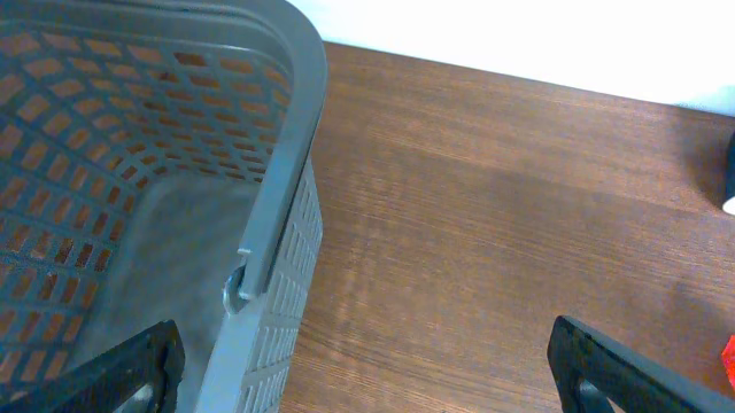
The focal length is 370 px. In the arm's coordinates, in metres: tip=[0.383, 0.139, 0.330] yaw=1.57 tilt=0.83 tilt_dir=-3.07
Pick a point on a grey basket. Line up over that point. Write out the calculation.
Grey basket: at (162, 92)
Spot straight below the gripper: (390, 350)
Offset right in the picture ~ -0.189 m
Offset up in the picture ~ 0.202 m
Picture right, in the arm's axes = (cos(yaw), sin(yaw)) = (cos(1.57), sin(1.57)) = (0.001, 1.000)
Picture up, in the arm's axes = (-sin(yaw), cos(yaw)) = (-1.000, 0.001)
Move = offset right * picture right + offset up * picture up = -0.189 * (0.001, 1.000) + 0.202 * (-1.000, 0.001) = (-0.202, -0.189) m
Target = tip + move = (0.383, 0.139) + (-0.202, -0.189) = (0.181, -0.050) m
Length of the move = sqrt((-0.202)**2 + (-0.189)**2) = 0.277 m
Lined up before moving (within 0.02 m)? 0.277 >= 0.02, so no
